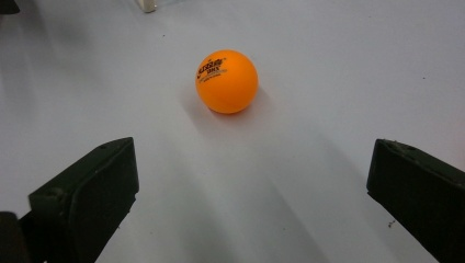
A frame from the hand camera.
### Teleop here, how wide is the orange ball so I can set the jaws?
~3.7 cm

